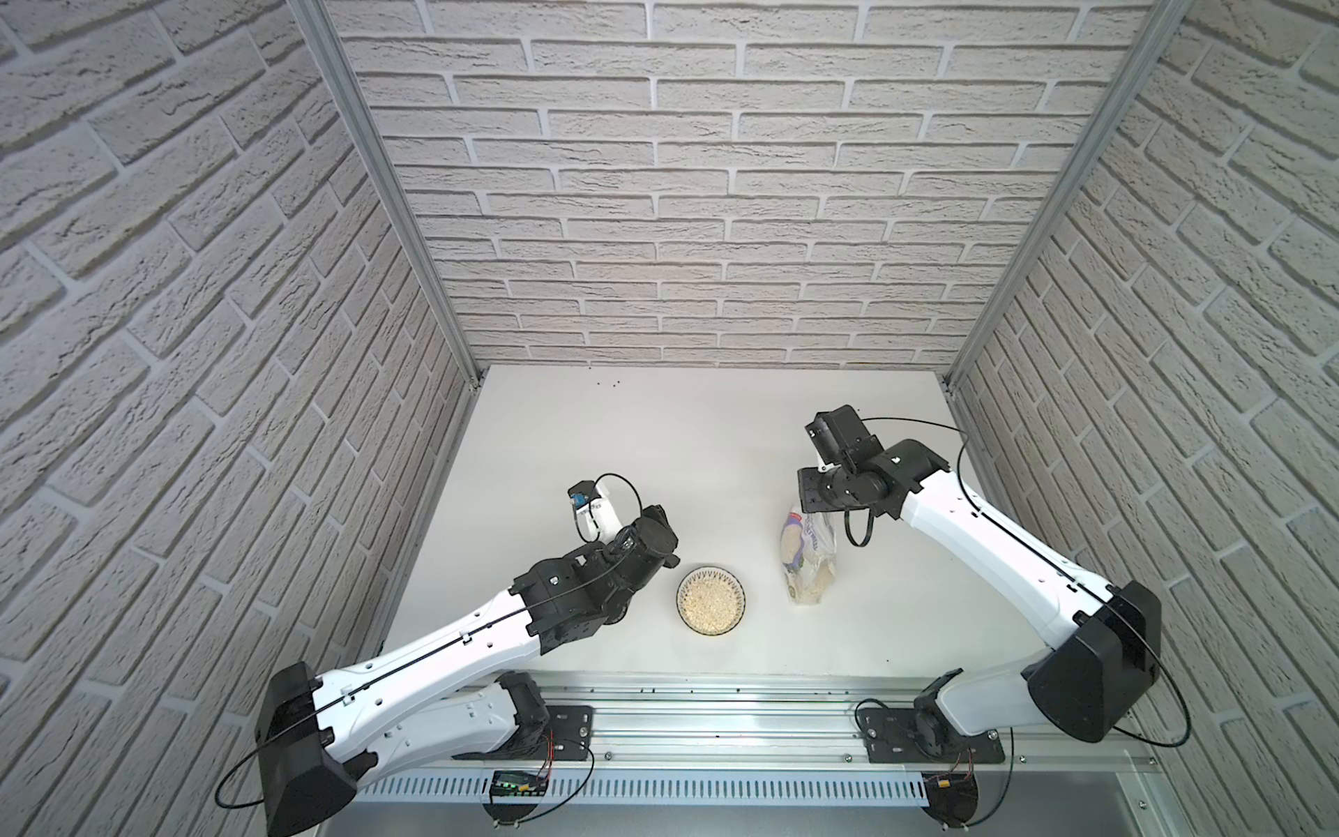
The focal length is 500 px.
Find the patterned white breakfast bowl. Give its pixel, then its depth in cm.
(710, 600), 82.7 cm
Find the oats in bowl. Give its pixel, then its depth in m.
(710, 602), 0.827 m
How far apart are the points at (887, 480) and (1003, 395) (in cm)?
71.1
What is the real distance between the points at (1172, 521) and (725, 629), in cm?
65.0
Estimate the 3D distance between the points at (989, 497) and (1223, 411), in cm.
45.4
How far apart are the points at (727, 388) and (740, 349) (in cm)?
10.1
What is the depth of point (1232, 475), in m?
0.619
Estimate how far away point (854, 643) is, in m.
0.843
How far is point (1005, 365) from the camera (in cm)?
107.9
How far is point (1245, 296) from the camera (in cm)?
60.6
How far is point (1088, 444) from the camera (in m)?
0.847
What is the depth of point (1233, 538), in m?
0.618
